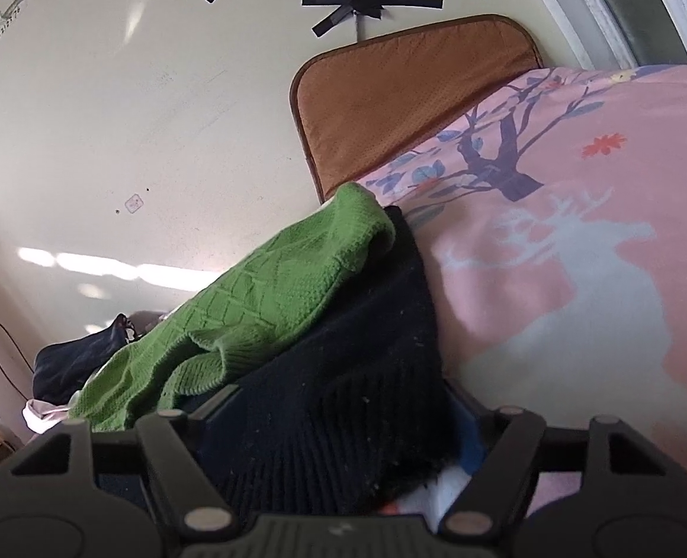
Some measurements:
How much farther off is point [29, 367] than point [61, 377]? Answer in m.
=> ~0.214m.
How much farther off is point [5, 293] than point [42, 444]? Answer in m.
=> ~0.614m.
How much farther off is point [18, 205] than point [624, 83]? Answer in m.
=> ~0.347m.
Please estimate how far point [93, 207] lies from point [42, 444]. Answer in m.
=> ~0.661m.
